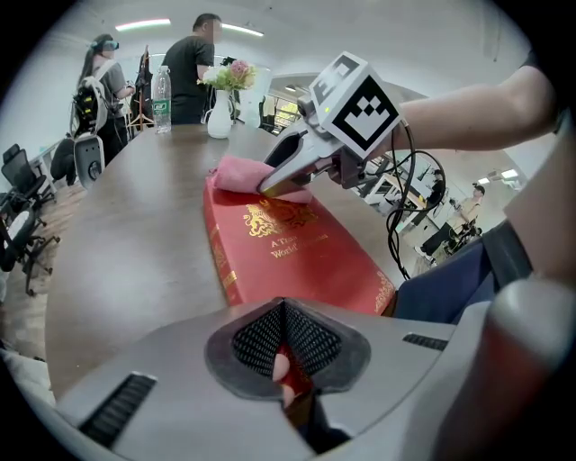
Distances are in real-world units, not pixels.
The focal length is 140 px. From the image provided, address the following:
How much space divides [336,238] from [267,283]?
4.51 inches

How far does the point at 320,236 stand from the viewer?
0.576ft

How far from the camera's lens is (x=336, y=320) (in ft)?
0.230

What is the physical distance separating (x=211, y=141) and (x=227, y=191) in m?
0.455

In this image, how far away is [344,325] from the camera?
6.4cm

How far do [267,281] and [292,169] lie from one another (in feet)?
0.407

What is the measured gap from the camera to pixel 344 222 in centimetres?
30.8

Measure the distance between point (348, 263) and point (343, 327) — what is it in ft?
0.340

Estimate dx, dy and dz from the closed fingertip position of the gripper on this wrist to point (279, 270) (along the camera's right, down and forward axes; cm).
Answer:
(-1.3, -1.4, 1.7)

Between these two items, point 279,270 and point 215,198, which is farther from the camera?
point 215,198

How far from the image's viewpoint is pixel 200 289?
0.128 metres

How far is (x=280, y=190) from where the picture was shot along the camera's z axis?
0.593ft

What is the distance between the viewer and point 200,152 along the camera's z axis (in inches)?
14.14

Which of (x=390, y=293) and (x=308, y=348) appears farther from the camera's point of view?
(x=390, y=293)

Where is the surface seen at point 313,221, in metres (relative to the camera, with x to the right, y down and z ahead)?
(0.042, -0.013, 0.193)

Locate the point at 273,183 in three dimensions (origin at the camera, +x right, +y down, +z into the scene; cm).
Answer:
(-1.5, -6.0, 16.9)

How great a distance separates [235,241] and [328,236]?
11.8 cm

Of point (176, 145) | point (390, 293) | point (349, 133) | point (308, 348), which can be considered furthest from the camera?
point (176, 145)

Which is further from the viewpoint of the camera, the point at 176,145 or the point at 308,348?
the point at 176,145

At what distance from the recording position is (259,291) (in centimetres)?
10.8

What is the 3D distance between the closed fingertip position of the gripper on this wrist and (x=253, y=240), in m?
0.067

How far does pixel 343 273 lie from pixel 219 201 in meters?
0.175

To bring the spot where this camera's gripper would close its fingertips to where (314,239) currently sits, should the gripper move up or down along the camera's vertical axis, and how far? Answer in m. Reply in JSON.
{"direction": "up", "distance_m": 0.041}

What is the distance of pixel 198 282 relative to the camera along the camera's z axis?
133mm

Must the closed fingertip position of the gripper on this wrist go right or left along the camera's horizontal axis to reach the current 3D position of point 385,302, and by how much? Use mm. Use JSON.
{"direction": "right", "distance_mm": 108}

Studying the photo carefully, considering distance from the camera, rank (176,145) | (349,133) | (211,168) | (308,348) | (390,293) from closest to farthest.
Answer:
(308,348), (349,133), (390,293), (211,168), (176,145)

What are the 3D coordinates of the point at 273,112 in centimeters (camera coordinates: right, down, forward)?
(-23.9, -248.6, 232.4)
